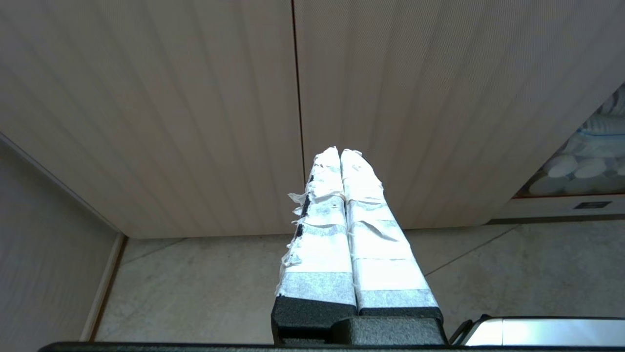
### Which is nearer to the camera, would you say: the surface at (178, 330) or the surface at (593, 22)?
surface at (593, 22)

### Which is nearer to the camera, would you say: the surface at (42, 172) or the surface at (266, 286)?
surface at (42, 172)

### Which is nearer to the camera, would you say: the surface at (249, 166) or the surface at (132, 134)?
surface at (132, 134)

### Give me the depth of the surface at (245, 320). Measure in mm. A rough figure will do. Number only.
696

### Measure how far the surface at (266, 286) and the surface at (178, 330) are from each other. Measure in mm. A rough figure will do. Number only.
205

